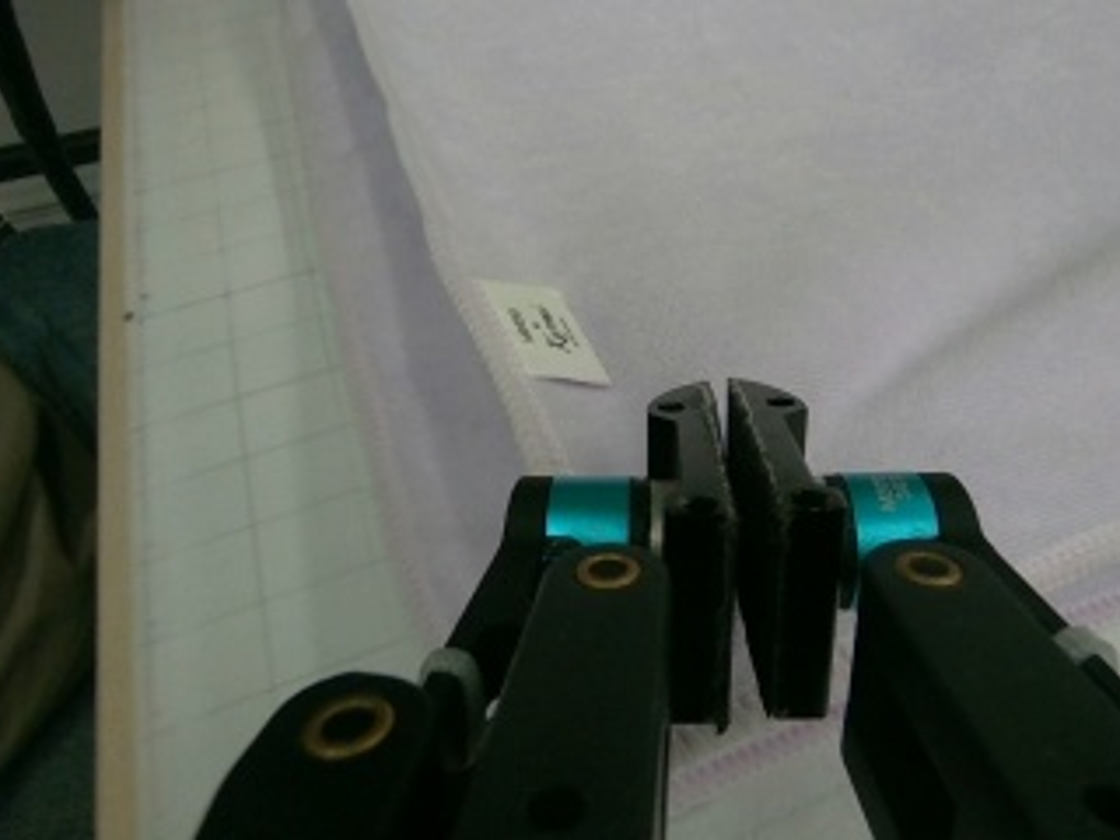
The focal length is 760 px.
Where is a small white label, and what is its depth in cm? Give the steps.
Position in the image: (544, 327)
Endpoints: (516, 348), (573, 315)
Span in pixels = √((573 - 516)² + (348 - 315)²) = 66 px
Physical span ≈ 1.7 cm
Distance = focal length × physical span / span in pixels = 760 × 1.7 / 66 = 19.6 cm
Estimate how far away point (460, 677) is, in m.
0.07
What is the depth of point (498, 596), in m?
0.08
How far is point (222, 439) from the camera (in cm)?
18.5
